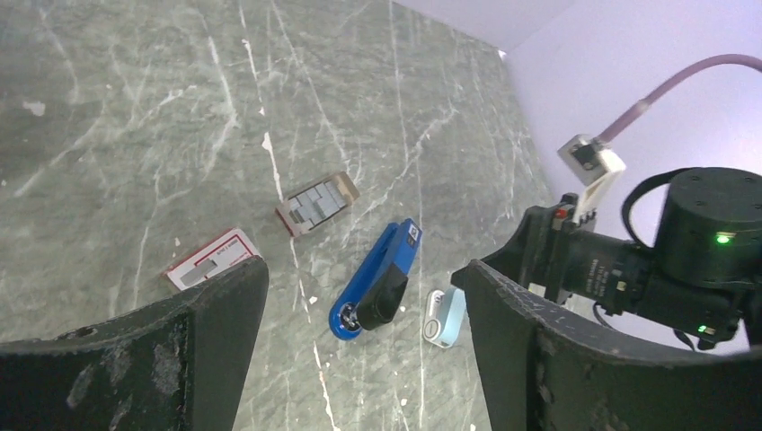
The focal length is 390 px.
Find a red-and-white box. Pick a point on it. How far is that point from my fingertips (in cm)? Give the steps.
Where the fingertips would meet: pixel (363, 263), depth ≈ 14.9 cm
Red-and-white box: pixel (231, 249), depth ≈ 31.9 cm
Forward = object depth - fingertip depth = 31.9 - 14.9 = 17.0 cm
Right of the fingertips ≈ -11.6 cm
Down from the fingertips ≈ 0.8 cm
Distance = sqrt(forward^2 + right^2 + down^2) = sqrt(17.0^2 + (-11.6)^2 + 0.8^2) = 20.6 cm
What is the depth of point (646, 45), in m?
0.70
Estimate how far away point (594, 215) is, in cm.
35.4
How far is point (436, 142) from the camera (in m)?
0.58
